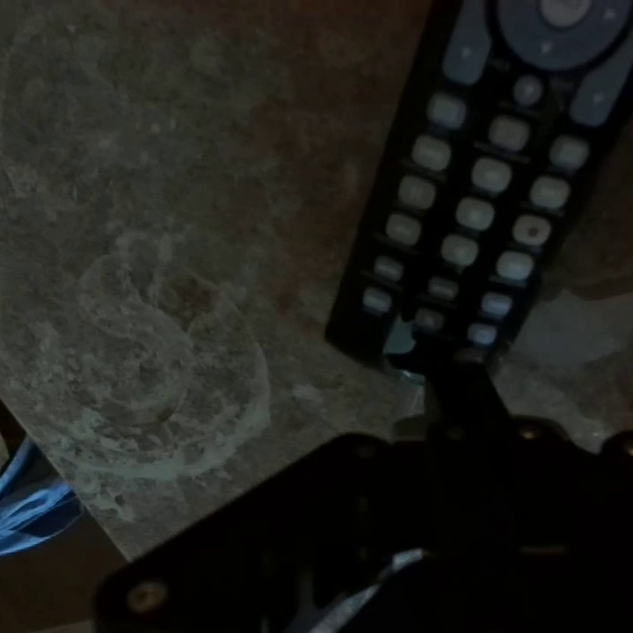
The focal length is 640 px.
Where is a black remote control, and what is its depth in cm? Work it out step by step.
Position in the image: (533, 67)
Edges: (396, 116), (578, 209)
Apparent size = √((578 − 396)² + (209 − 116)²) = 204 px
True size ≈ 4.5 cm
Distance = focal length × true size ÷ apparent size = 640 × 4.5 ÷ 204 = 14.1 cm
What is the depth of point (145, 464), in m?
0.260
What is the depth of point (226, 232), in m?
0.199
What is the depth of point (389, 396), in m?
0.210
